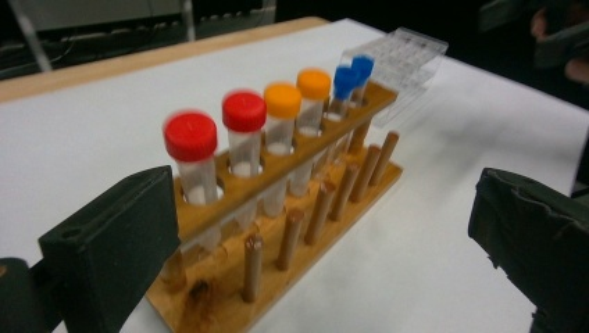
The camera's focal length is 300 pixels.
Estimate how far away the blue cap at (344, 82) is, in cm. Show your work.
Actual size ≈ 2.1 cm
Edge pixels: (340, 97), (350, 67)
Size in the image = √((350 - 340)² + (97 - 67)²) = 32 px
Distance from the camera = focal length · actual size / size in the image = 300 · 2.1 / 32 = 19.7 cm
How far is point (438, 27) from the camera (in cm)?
100.8
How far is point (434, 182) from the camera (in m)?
0.32
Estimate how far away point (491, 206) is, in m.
0.08
